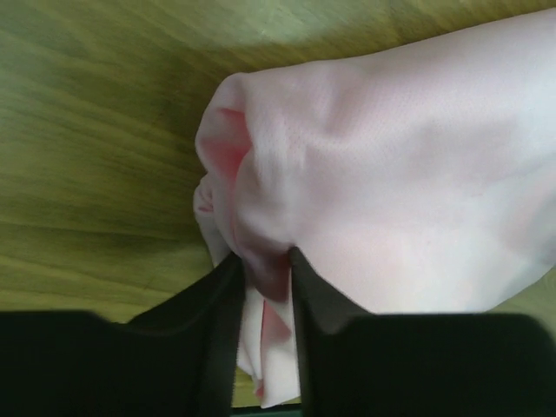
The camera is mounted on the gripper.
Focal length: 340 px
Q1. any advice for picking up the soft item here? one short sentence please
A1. pinch a raised fold of the fabric and lift it slowly so it doesn't slip.

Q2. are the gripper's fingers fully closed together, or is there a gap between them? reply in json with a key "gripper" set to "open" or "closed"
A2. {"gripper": "open"}

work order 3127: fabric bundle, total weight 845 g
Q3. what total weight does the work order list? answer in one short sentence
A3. the work order lists a total weight of 845 g.

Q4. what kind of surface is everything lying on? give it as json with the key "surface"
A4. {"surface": "wood"}

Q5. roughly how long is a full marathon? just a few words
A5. about 42.2 kilometres

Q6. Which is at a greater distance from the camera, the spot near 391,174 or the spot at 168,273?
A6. the spot at 168,273

